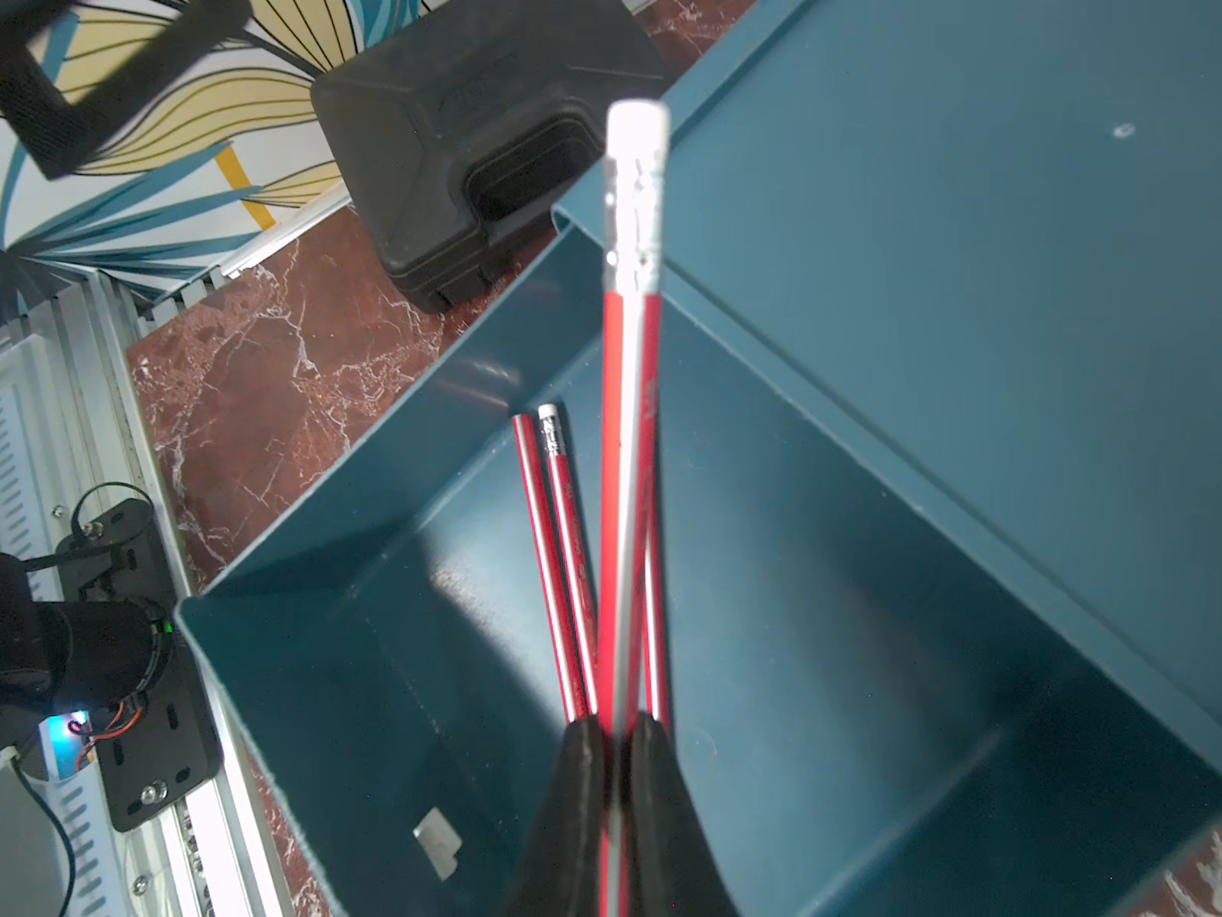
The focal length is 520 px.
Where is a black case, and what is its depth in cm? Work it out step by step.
Position in the image: (463, 119)
Edge pixels: (356, 210), (650, 39)
Apparent size = sqrt((650 - 356)**2 + (210 - 39)**2) = 340 px
Physical size ~ 22.7 cm
Distance = focal length * physical size / apparent size = 520 * 22.7 / 340 = 34.7 cm
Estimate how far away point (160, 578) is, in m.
0.364
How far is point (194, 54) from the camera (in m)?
0.157
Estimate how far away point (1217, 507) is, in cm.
10.0
